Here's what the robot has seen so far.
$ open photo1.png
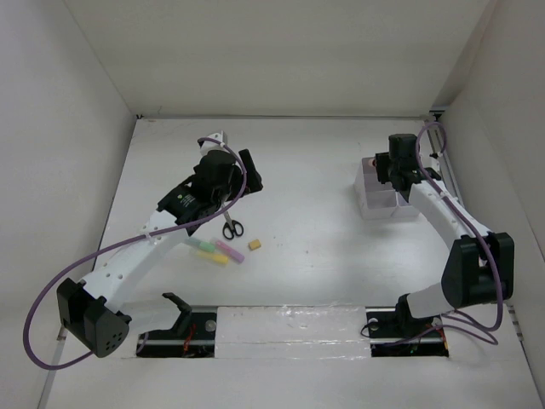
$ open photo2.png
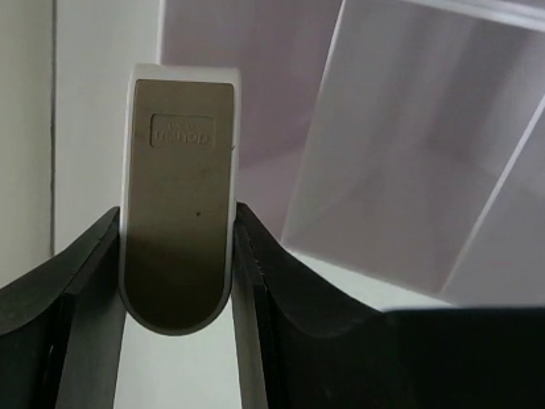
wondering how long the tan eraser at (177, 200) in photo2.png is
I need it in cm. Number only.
6.3

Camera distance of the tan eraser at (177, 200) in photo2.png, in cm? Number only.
12.2

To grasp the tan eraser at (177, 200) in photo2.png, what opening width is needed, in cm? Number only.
2.6

